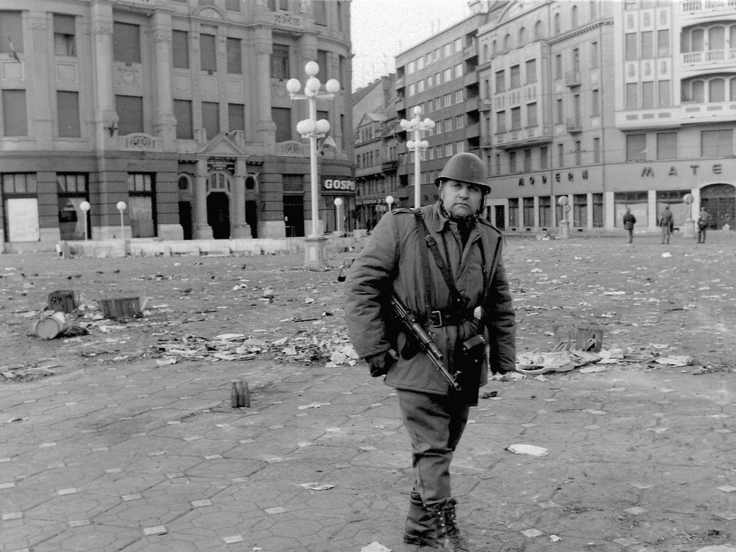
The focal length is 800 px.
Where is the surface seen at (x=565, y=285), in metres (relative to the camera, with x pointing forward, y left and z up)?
(16.20, -4.03, -0.19)

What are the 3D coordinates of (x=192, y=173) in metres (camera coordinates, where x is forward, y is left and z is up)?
(42.77, 9.37, 5.48)

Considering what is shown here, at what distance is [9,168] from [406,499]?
127 ft

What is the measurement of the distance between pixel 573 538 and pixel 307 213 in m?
43.2

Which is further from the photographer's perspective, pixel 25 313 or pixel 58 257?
pixel 58 257

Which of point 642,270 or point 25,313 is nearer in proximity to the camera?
point 25,313

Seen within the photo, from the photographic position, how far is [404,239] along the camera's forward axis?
12.5 ft

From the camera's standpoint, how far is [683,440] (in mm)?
5440

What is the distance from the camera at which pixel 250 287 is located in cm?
1727

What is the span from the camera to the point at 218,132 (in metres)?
43.3

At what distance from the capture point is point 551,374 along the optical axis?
7784 millimetres

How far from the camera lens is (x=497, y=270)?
4067mm

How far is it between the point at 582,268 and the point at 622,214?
119ft

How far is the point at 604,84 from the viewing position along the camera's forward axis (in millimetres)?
54938

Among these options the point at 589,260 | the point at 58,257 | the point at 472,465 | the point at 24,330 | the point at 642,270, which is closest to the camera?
the point at 472,465

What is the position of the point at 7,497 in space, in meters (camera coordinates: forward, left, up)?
(4.68, 2.10, -1.29)

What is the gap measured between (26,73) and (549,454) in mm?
38966

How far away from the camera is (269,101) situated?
44536 mm

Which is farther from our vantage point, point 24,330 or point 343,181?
point 343,181

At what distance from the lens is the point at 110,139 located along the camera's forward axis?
3965 centimetres

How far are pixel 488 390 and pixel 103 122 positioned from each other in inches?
1424

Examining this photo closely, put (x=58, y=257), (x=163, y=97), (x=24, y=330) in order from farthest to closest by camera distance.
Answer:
1. (x=163, y=97)
2. (x=58, y=257)
3. (x=24, y=330)

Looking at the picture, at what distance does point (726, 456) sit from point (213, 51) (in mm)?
41662
